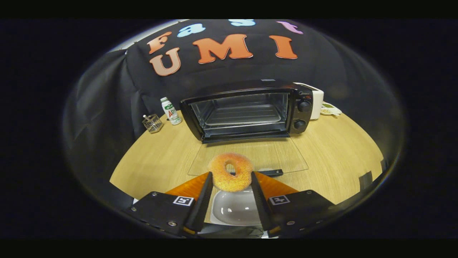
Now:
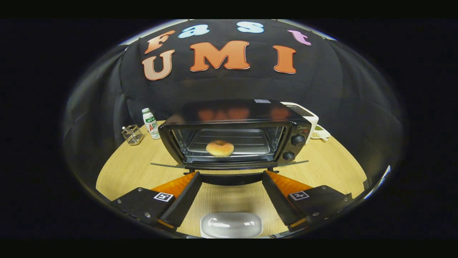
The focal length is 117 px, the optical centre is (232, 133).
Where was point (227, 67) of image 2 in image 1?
[232, 57]
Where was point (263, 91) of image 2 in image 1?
[271, 76]
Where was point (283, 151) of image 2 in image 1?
[292, 118]
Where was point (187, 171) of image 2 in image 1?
[205, 146]
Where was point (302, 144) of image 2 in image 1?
[309, 109]
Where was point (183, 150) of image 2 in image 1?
[201, 125]
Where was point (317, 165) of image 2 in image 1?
[329, 136]
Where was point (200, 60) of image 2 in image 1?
[206, 54]
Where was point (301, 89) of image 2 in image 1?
[307, 71]
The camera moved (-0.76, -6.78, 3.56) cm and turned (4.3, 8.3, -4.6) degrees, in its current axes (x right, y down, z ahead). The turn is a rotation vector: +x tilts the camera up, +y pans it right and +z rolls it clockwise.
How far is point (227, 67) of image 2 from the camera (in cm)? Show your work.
In image 1: (232, 57)
Lens distortion: too large to triangulate
Estimated depth ≈ 66.9 cm
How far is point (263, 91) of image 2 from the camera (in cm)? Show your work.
In image 1: (271, 76)
Lens distortion: too large to triangulate
Estimated depth ≈ 76.5 cm
